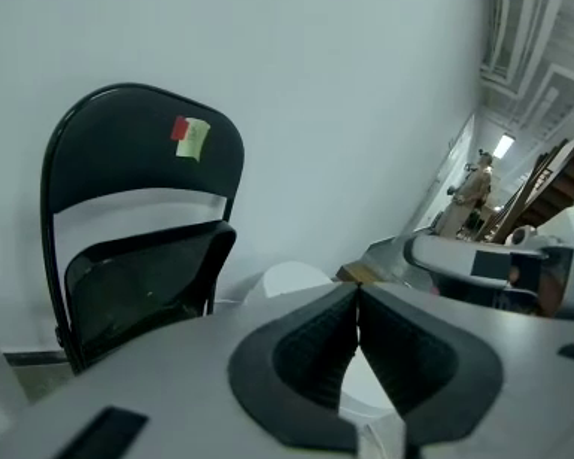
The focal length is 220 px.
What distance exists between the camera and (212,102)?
488mm

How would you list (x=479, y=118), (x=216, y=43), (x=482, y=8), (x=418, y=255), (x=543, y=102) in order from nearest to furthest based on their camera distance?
(x=418, y=255) → (x=216, y=43) → (x=482, y=8) → (x=543, y=102) → (x=479, y=118)

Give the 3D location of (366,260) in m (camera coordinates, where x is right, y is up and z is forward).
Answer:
(0.760, -0.325, 2.174)

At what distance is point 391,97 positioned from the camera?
0.862 m

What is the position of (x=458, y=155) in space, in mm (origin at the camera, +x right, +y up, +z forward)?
(2642, 1061, 2694)

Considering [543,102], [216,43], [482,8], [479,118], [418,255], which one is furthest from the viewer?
[479,118]

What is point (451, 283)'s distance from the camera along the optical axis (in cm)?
13.5

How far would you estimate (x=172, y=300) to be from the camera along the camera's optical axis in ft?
2.349

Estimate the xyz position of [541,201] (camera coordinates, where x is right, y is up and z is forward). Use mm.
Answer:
(3418, 140, 1839)

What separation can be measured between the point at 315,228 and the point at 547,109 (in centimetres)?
287.1

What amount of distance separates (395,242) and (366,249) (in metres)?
1.018

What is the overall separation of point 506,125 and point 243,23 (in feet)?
12.646

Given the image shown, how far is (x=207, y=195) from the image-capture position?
2.213ft

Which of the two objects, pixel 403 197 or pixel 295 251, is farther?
pixel 403 197

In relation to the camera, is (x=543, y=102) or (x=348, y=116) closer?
(x=348, y=116)

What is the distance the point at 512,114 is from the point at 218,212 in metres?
3.559

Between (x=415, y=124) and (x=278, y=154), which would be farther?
(x=415, y=124)

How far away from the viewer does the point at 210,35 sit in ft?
1.223

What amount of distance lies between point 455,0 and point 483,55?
1.263 meters

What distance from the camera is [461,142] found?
238.7 centimetres

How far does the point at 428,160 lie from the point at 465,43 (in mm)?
1178

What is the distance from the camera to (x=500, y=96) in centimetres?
163.3

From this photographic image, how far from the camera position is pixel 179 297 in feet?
2.451
